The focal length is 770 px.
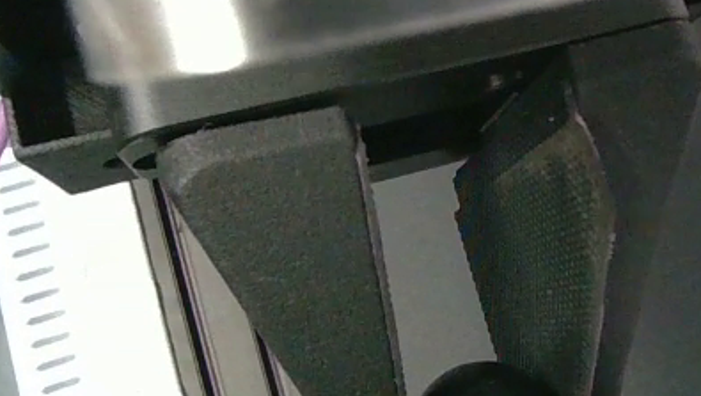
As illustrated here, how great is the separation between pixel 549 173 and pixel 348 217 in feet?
0.10

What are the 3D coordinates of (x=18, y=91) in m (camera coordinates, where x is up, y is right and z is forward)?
(0.013, -0.039, 0.100)

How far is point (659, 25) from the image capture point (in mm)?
89

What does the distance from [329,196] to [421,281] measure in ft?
1.05

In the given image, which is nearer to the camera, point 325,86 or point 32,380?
point 325,86

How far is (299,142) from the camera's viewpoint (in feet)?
0.27

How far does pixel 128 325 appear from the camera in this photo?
0.40m

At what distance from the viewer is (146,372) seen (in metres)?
0.40

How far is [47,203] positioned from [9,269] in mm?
35

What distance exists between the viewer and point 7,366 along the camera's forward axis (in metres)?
0.40

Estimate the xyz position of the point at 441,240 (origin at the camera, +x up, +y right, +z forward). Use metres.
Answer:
(-0.022, 0.048, 0.402)

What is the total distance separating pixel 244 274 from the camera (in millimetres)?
88

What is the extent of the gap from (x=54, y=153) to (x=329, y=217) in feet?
0.13

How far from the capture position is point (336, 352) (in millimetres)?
94

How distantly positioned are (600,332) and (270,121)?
54 mm

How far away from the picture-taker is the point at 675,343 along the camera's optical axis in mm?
393

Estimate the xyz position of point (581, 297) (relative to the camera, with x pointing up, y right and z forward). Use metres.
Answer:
(-0.014, 0.032, 0.102)

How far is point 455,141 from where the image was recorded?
12.5 centimetres
